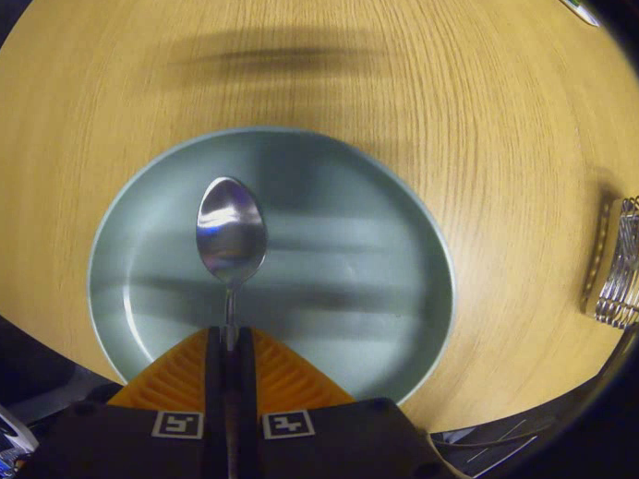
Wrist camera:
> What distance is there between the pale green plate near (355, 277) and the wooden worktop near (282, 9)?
0.218 m
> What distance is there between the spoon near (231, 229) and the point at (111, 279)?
0.085 m
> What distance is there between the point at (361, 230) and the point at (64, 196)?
0.224 m
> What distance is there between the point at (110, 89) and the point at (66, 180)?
0.094 m
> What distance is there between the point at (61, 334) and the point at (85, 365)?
0.040 m
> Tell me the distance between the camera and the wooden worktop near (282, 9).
0.161 m
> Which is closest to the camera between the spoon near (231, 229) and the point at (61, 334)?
the spoon near (231, 229)
